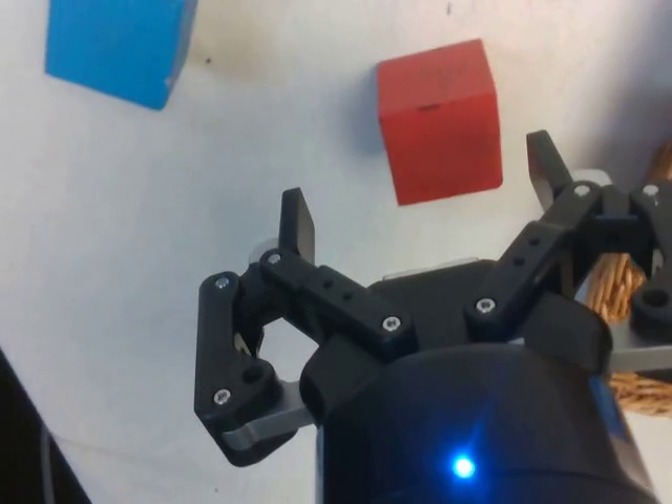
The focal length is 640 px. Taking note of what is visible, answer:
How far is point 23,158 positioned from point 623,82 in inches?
12.17

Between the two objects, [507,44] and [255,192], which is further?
[255,192]

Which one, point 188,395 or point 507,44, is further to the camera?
point 188,395

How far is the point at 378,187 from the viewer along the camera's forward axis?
0.352 m

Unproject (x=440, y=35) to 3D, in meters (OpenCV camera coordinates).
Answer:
(0.047, -0.105, 0.294)

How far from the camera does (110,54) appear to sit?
0.253m

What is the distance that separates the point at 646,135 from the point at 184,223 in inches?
9.98

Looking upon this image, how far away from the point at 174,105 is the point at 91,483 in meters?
0.402

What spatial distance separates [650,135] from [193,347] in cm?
31.2

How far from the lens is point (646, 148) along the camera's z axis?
0.330m

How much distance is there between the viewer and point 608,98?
0.312 metres

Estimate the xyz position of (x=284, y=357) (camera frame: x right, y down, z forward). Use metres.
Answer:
(-0.038, 0.067, 0.452)

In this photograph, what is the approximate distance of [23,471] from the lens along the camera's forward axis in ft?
1.858

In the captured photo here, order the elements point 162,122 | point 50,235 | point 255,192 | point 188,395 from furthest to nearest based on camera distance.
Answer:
1. point 188,395
2. point 50,235
3. point 255,192
4. point 162,122

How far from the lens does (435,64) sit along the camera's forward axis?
0.287m

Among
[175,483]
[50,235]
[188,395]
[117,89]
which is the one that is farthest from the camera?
[175,483]

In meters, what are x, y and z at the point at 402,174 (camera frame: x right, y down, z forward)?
(0.029, -0.040, 0.286)

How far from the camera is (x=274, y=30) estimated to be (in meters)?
0.296

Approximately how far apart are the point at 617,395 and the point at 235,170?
0.252 metres

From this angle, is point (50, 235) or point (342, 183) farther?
point (50, 235)

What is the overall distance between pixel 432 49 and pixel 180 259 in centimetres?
19.6

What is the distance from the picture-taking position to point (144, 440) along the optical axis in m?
0.529

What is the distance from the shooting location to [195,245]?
38.4 centimetres
